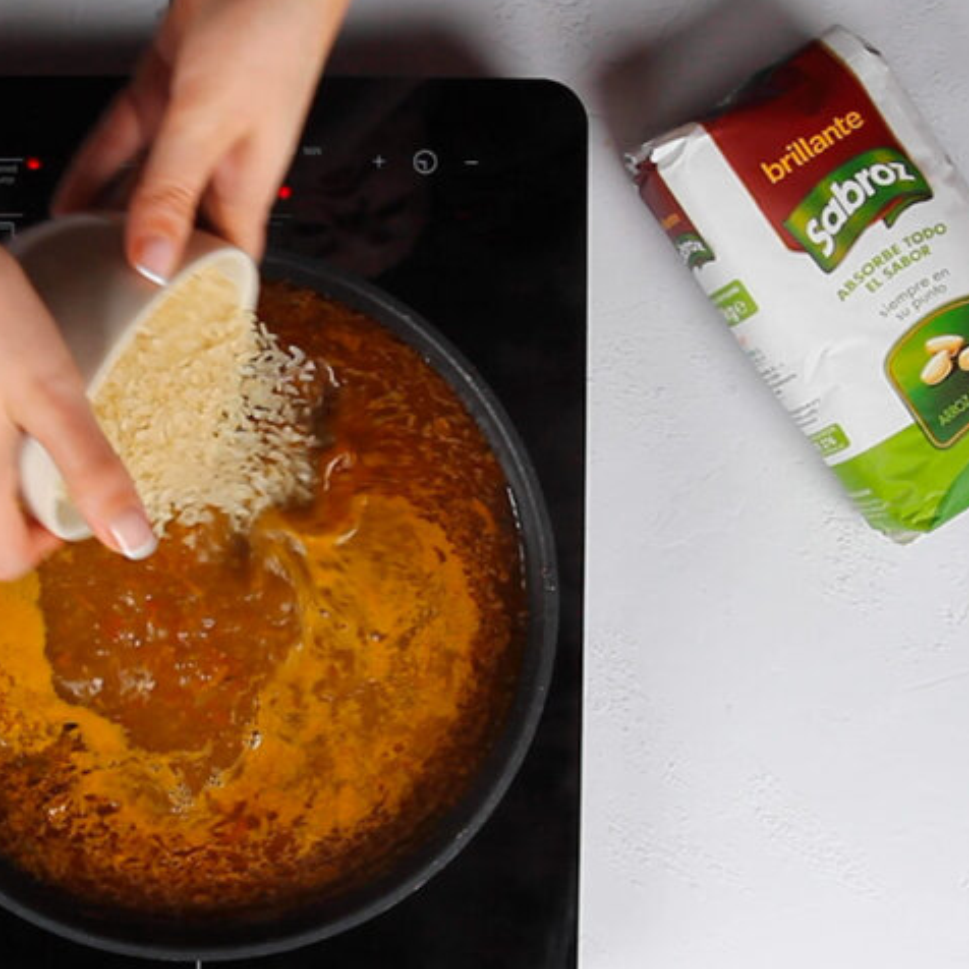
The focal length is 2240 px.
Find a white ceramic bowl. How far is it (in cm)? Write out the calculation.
Pixel: (100, 320)
Opposite edges: (31, 511), (121, 218)
Size in pixels = sqrt((121 - 31)^2 + (511 - 218)^2) = 307 px
Actual size: about 9.7 cm
Depth = focal length * actual size / size in pixels = 2240 * 9.7 / 307 = 70.8 cm
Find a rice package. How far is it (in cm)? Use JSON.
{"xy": [868, 286], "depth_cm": 84.1}
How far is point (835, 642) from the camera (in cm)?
89.7
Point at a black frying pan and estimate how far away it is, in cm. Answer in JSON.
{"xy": [222, 927], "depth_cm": 83.0}
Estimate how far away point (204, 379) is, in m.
0.79
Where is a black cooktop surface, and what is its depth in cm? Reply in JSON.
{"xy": [522, 322], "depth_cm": 85.9}
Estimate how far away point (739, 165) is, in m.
0.84
